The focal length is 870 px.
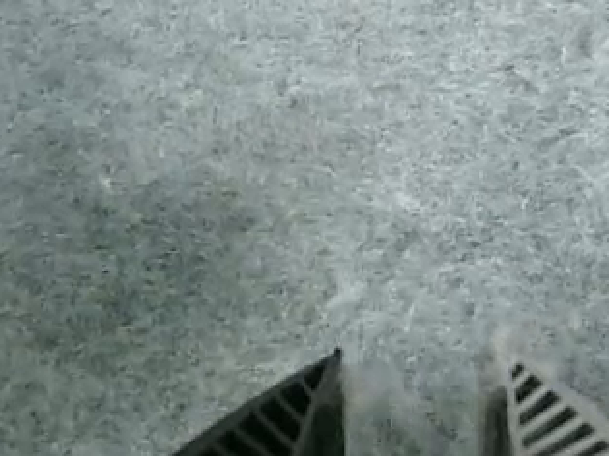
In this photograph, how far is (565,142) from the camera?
254mm

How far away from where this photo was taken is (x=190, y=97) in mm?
277

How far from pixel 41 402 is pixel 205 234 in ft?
0.21

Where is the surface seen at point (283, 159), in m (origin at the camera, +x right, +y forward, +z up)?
(-0.006, 0.264, 0.021)

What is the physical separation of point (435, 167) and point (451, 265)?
3.2cm

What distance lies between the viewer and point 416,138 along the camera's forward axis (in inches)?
10.29

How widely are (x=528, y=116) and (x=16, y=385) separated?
0.17 meters

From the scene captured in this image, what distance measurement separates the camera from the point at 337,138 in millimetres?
265

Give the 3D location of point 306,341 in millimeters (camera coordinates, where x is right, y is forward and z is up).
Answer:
(1, 241, -31)

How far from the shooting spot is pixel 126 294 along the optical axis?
254mm

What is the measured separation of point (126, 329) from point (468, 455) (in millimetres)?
100

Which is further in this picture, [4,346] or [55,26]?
[55,26]

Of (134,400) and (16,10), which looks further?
(16,10)

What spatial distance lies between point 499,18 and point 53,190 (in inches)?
5.81

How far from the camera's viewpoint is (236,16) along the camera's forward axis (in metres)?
0.29

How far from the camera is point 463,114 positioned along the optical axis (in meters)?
0.26

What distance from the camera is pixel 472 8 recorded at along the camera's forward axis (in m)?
0.28

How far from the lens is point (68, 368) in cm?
24.7

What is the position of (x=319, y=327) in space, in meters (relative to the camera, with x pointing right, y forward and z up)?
(0.004, 0.242, -0.028)

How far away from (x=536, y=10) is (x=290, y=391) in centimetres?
19.2

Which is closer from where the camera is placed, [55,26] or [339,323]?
[339,323]
